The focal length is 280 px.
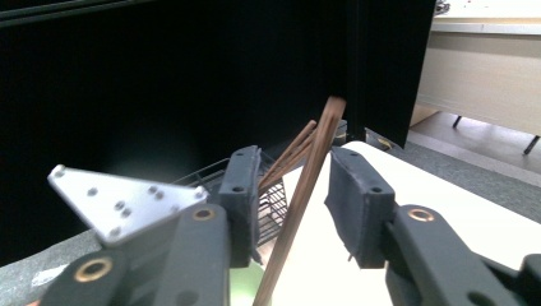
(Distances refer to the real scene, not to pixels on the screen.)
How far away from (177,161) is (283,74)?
0.678 meters

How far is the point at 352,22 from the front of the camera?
1.387 m

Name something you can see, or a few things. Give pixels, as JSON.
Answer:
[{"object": "chopstick", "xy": [309, 177]}]

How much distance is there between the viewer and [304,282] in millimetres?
394

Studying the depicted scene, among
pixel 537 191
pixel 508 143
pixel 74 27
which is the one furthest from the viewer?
pixel 508 143

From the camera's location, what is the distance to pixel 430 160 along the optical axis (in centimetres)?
160.7

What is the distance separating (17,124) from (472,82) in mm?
1939

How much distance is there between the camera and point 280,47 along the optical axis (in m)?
1.348

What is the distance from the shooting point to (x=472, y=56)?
1340 mm

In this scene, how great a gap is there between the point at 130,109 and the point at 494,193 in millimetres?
1677

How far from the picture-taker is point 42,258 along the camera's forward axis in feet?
4.568

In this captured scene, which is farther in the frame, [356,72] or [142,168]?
[356,72]

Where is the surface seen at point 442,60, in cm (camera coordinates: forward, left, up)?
(146.9, -92.1, 48.8)

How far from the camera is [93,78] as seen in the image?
97.5cm

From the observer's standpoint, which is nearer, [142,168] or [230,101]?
[142,168]

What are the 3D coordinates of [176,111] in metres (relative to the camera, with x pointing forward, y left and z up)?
(1.185, 0.398, 0.172)

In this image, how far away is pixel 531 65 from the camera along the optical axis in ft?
3.820

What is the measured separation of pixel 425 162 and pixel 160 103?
1448 millimetres
